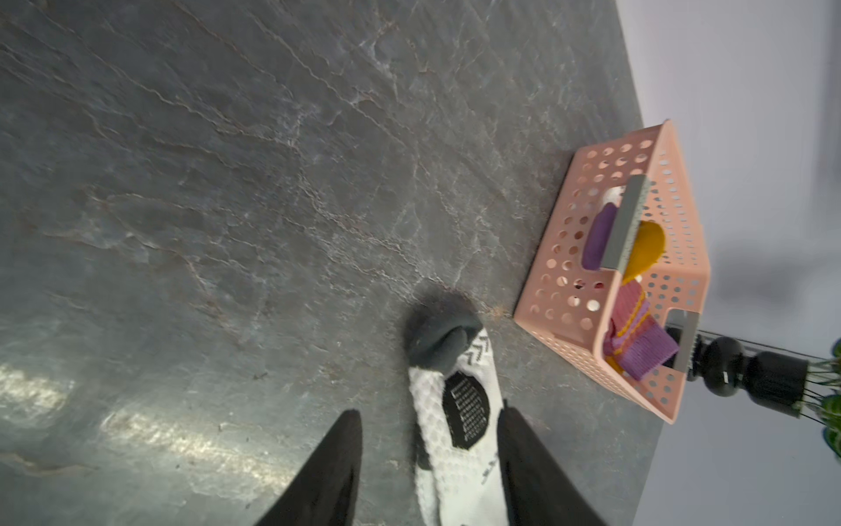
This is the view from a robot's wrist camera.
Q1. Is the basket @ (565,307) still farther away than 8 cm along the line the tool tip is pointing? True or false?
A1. true

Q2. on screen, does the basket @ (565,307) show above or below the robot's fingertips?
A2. above

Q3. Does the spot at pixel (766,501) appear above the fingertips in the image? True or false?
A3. false

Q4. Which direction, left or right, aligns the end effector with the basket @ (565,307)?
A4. right

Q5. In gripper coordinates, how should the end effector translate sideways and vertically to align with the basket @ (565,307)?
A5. right by 11.8 cm; down by 5.7 cm

